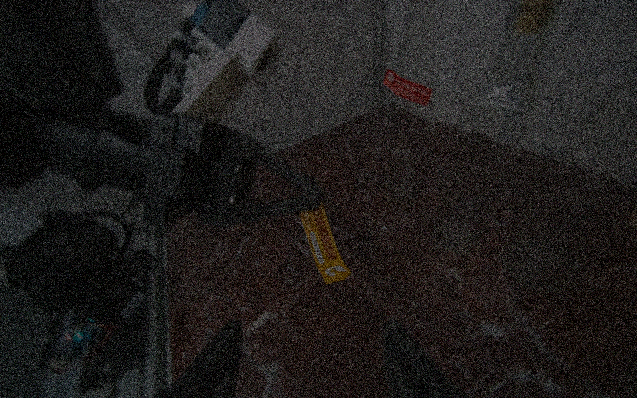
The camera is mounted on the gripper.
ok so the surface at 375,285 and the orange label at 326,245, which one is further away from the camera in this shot the surface at 375,285
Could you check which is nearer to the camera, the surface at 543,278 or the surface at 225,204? the surface at 225,204
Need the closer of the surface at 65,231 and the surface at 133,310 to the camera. the surface at 65,231
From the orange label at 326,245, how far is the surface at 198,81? approx. 141 mm
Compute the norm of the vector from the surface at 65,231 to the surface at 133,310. approx. 135 mm
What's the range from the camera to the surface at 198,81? approx. 150 mm
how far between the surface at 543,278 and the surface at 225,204 approx. 349 mm
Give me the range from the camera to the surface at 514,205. approx. 363 mm
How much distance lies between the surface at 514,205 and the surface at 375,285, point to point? approx. 270 mm
